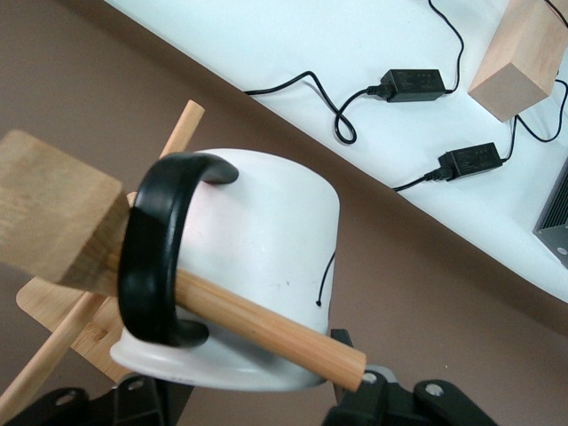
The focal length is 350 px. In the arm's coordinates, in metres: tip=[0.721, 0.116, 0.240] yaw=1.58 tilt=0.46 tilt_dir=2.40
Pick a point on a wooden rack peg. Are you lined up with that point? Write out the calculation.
Wooden rack peg: at (266, 329)
Going straight down, the gripper lands at: (265, 346)
Gap right in the picture ≈ -0.020 m
Gap up in the picture ≈ 0.013 m
Picture right, in the arm's axes = (cos(yaw), sin(yaw)) = (cos(1.58), sin(1.58)) = (-0.009, 1.000)
Picture up, in the arm's axes = (-sin(yaw), cos(yaw)) = (-1.000, -0.009)
Move = gap right * picture right + gap up * picture up = -0.020 * (-0.009, 1.000) + 0.013 * (-1.000, -0.009) = (-0.013, -0.020) m
Target = tip + move = (0.721, 0.116) + (-0.013, -0.020) = (0.708, 0.096) m
Length of the move = sqrt((-0.013)^2 + (-0.020)^2) = 0.024 m
Lined up (within 0.02 m)? 0.024 >= 0.02, so no
